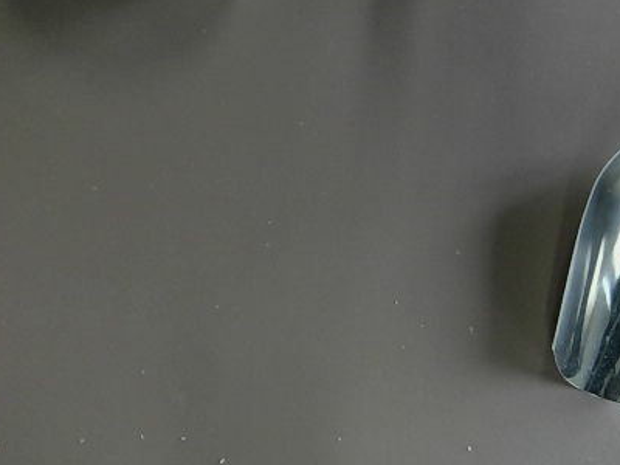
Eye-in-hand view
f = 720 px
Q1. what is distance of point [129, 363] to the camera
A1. 15.8 inches

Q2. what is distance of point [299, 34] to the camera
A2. 16.3 inches

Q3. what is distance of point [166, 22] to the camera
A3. 16.6 inches

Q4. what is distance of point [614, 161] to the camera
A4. 13.7 inches

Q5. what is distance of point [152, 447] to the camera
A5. 15.6 inches

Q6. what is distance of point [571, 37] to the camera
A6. 15.6 inches

